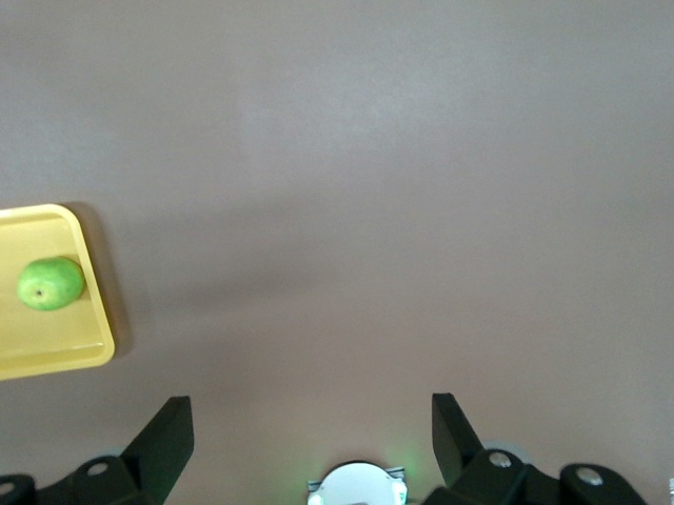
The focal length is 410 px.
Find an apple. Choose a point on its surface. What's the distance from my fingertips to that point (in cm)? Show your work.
Where the fingertips would meet: at (312, 402), depth ~ 16.4 cm
Apple: at (50, 283), depth ~ 57.3 cm
Ahead = object depth - fingertip depth = 57.3 - 16.4 = 40.9 cm
Right of the fingertips ~ -40.0 cm
Down from the fingertips ~ -1.8 cm
Total distance = sqrt(ahead**2 + right**2 + down**2) = sqrt(40.9**2 + (-40.0)**2 + (-1.8)**2) = 57.2 cm
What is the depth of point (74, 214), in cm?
61.8
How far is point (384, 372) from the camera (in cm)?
72.2
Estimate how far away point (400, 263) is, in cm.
67.2
